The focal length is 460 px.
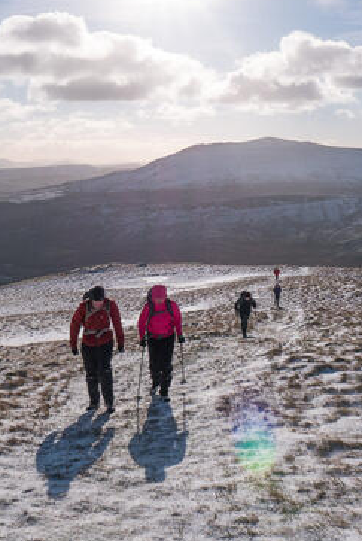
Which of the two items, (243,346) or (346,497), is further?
(243,346)

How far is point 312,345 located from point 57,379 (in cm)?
725

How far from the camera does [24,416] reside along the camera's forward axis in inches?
405

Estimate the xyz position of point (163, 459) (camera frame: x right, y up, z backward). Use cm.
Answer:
(-26, -304, -780)

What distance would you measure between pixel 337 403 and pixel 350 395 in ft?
1.52

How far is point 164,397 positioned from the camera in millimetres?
10956

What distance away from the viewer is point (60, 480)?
7.34 m

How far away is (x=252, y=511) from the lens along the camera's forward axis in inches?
232

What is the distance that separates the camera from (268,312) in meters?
22.1

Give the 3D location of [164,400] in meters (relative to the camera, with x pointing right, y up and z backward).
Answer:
(-0.33, -2.93, -10.87)

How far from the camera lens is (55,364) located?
49.4ft

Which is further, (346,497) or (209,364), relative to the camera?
(209,364)

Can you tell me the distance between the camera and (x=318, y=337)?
48.0ft

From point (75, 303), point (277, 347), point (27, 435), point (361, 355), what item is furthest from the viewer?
point (75, 303)

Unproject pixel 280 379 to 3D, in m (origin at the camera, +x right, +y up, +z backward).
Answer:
(2.37, -2.55, -10.96)

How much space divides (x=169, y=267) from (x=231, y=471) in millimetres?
42153

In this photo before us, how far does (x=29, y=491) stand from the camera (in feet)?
23.1

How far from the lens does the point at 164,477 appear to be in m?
7.17

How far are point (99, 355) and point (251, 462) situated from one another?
4152 millimetres

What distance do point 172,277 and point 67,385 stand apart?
103 feet

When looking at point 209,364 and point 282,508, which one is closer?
point 282,508

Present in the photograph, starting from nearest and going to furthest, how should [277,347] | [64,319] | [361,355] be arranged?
[361,355] → [277,347] → [64,319]

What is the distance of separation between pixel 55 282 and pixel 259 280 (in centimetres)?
2104
